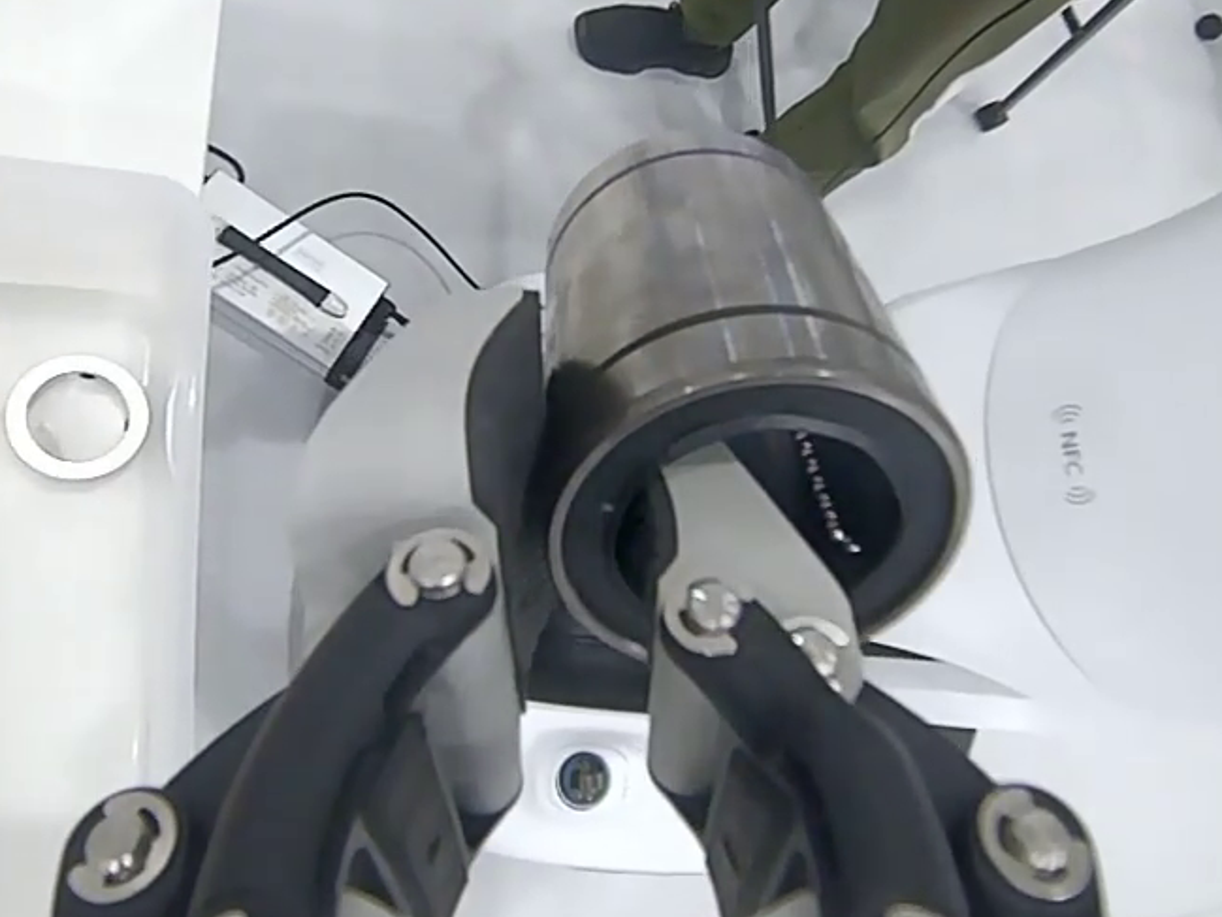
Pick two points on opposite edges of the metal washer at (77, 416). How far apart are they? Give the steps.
Real span ≈ 5.1 cm
Edge pixels: (77, 354), (77, 482)
Span in pixels = 482 - 354 = 128 px
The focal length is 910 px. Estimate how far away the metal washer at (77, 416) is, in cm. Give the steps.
Depth = focal length × real span / span in pixels = 910 × 5.1 / 128 = 36.3 cm
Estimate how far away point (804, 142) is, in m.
1.22
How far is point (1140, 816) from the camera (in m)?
1.52
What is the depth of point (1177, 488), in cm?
30.8
